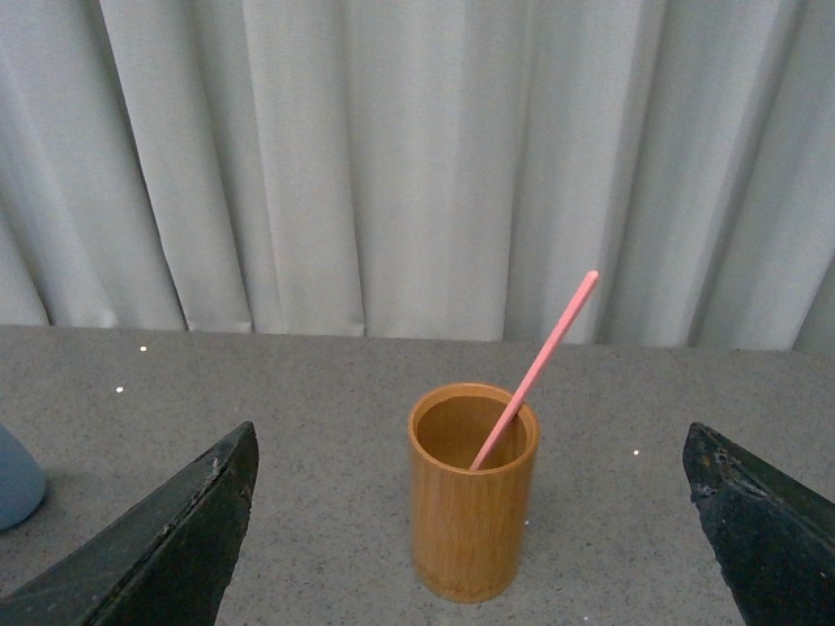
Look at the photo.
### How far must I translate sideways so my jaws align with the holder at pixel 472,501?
It's 2.4 centimeters to the right.

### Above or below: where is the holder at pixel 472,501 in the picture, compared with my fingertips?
The holder at pixel 472,501 appears below the fingertips in the picture.

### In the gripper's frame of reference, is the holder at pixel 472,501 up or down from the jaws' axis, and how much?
It's 17.3 centimeters down in the gripper's frame.

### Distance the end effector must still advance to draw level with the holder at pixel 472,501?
Around 13.2 centimeters to go.

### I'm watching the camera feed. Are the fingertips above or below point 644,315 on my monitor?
In the picture, the fingertips are below point 644,315.

